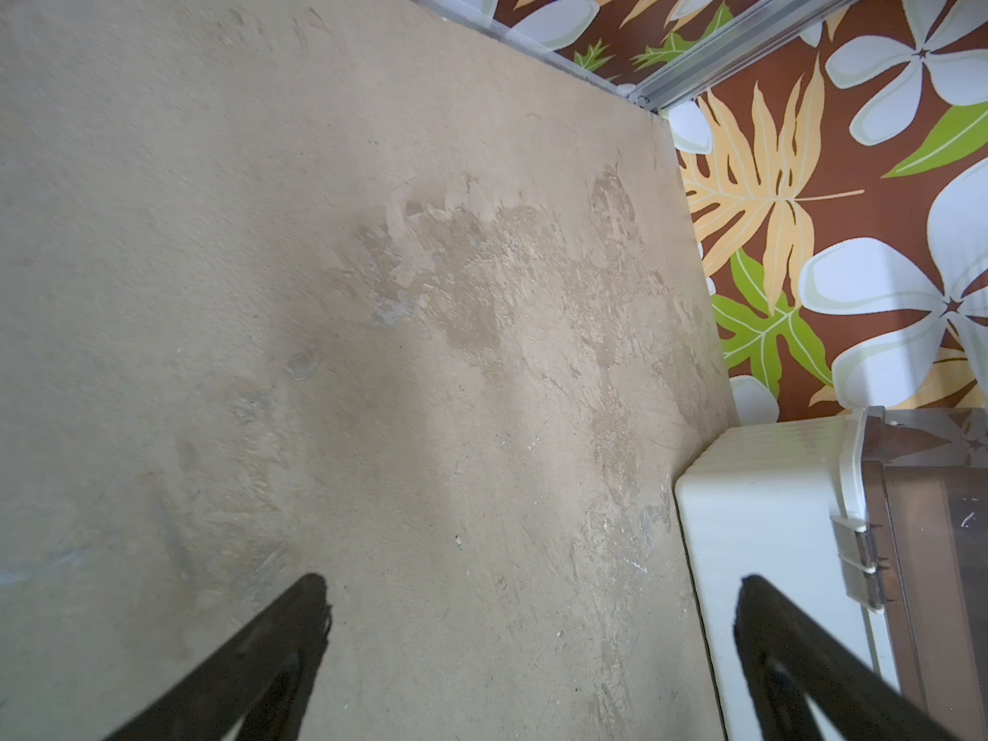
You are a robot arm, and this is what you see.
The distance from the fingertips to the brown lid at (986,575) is 32cm.
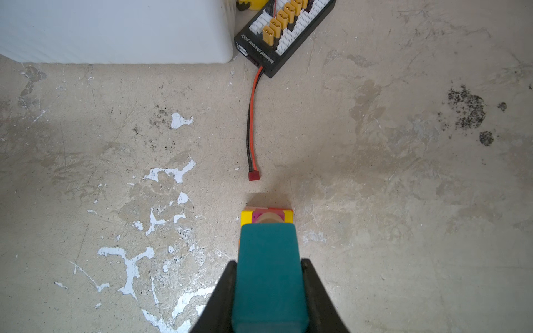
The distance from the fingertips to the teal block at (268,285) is 2cm.
